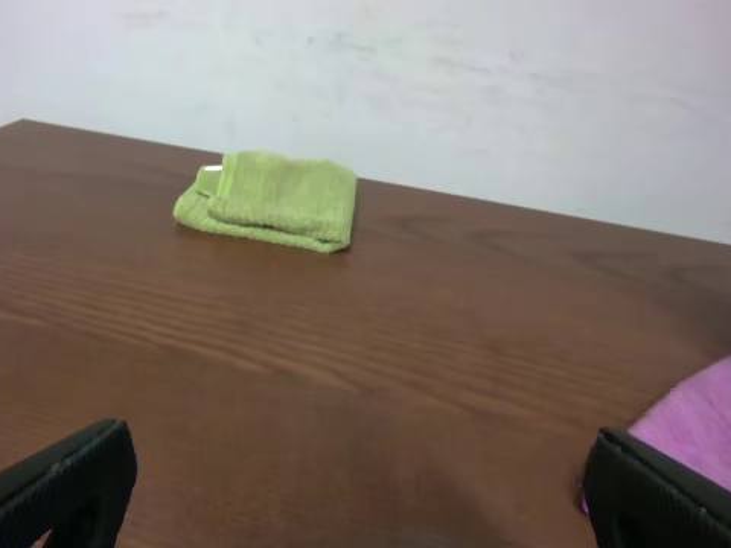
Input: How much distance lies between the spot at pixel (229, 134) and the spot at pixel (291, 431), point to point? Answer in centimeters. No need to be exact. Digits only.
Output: 45
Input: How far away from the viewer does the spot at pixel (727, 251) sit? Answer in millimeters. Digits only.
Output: 579
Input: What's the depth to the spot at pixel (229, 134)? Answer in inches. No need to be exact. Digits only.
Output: 25
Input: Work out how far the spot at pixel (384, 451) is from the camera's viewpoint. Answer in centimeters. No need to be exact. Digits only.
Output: 29
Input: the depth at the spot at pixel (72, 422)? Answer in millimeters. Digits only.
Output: 278
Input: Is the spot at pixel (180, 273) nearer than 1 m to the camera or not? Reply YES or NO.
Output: YES
